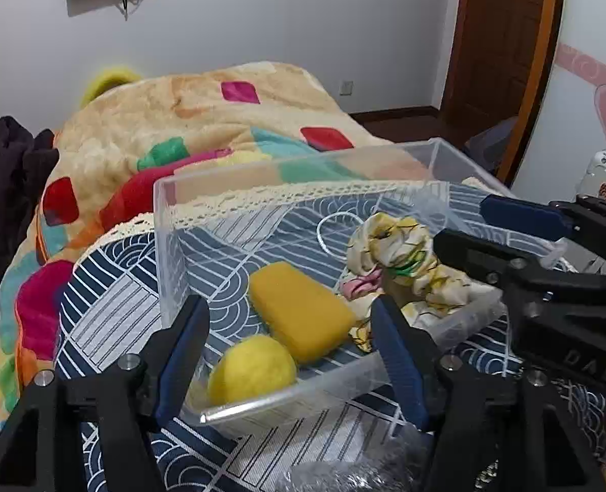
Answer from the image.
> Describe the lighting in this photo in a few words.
Dim, even indoor lighting
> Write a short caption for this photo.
Robot gripper near a clear bin in a bedroom
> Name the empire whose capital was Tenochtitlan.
The Aztec Empire
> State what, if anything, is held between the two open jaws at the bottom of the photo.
The two jaws are spread apart and don't appear to be holding anything.
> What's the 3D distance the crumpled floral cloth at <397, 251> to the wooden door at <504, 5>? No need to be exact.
I get 84 inches.
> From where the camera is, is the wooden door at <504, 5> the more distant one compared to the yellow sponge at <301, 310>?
Yes
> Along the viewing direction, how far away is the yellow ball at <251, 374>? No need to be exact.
It's roughly 5 inches from the lens.
